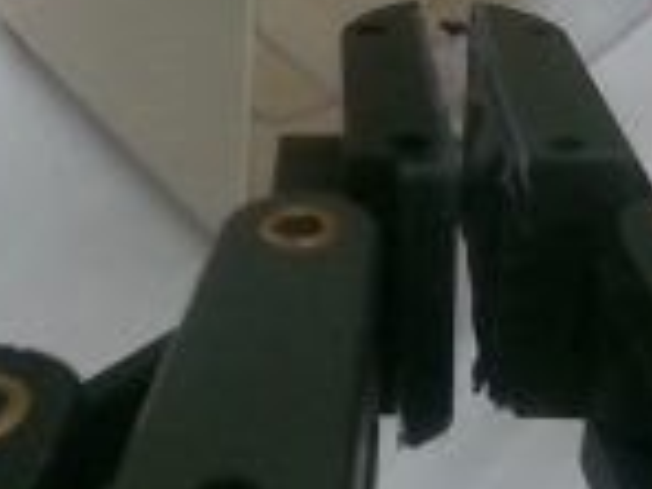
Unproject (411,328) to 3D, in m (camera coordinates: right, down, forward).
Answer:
(0.008, 0.008, 0.093)

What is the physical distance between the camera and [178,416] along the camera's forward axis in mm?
62

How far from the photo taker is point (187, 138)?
25.7 centimetres

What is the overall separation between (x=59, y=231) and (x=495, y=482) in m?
0.151

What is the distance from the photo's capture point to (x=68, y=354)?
277mm

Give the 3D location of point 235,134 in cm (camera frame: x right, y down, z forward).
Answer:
(-2.2, -2.7, 23.3)

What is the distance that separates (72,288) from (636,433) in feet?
0.762

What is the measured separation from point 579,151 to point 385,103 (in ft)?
0.075

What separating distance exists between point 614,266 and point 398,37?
4.9 cm

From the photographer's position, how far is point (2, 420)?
0.216 ft

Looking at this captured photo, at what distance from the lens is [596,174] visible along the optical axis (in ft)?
0.277

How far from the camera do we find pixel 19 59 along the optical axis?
0.343m

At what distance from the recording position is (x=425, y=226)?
0.295ft

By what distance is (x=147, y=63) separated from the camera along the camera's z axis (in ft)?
0.821

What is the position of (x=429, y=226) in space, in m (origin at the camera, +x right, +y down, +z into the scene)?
(0.010, -0.002, 0.090)

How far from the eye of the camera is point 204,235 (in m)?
0.304

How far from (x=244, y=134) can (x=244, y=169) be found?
1.4 cm
